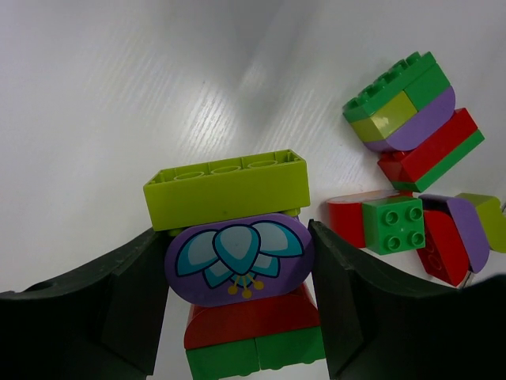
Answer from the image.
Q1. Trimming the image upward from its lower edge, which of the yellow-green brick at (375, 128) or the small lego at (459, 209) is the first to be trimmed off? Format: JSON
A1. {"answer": "the small lego"}

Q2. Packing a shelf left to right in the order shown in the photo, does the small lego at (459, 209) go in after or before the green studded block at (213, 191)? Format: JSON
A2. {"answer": "after"}

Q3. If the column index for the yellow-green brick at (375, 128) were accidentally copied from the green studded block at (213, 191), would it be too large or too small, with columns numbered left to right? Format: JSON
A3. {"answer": "too small"}

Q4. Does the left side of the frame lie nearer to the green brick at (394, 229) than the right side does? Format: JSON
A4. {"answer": "no"}

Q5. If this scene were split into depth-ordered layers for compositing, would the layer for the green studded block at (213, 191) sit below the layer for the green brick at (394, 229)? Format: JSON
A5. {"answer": "no"}

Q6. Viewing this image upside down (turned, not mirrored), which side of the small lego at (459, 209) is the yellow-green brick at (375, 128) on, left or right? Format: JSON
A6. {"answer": "right"}

